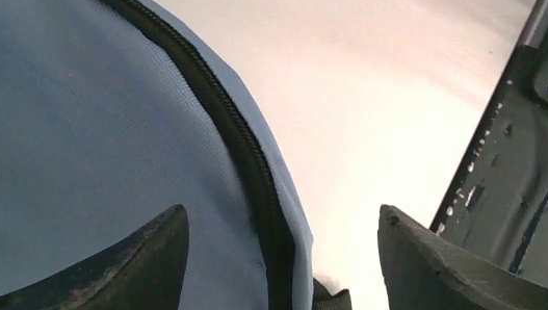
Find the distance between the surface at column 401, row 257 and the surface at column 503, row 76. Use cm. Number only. 24.5
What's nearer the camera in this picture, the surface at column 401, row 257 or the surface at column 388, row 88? surface at column 401, row 257
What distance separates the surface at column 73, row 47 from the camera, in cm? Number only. 19.6
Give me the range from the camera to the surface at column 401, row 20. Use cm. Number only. 30.0
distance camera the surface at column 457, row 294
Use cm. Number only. 7.9
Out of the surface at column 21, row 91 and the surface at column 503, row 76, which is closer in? surface at column 21, row 91
